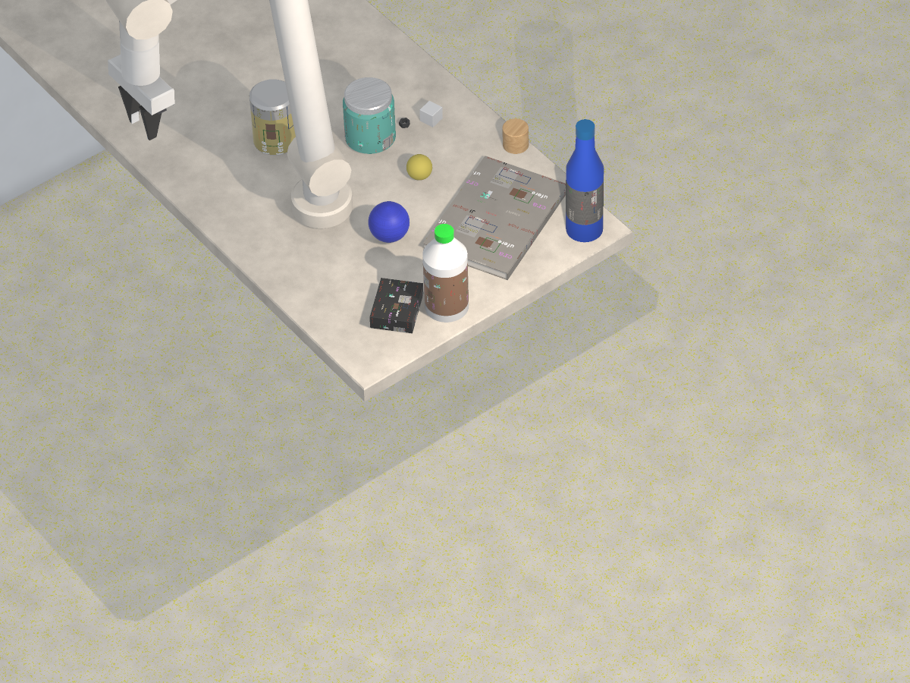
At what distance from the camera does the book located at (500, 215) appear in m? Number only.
5.56
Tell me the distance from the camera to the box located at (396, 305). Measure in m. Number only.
5.41
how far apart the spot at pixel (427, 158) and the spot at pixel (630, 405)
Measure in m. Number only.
0.79
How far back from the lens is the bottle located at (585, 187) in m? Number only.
5.44
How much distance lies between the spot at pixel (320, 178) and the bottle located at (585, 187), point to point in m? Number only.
0.42
